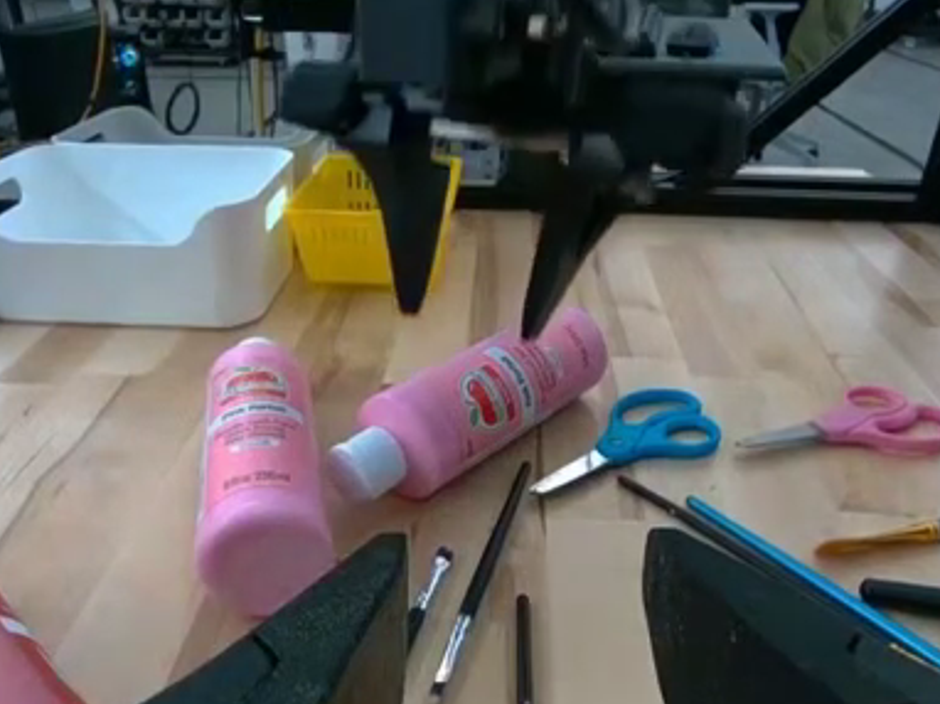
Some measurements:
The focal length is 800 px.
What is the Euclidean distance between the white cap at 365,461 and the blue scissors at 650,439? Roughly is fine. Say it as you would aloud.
one hundred forty-nine millimetres
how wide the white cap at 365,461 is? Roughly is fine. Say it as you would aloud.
thirty-one millimetres
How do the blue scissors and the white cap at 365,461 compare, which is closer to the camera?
the white cap
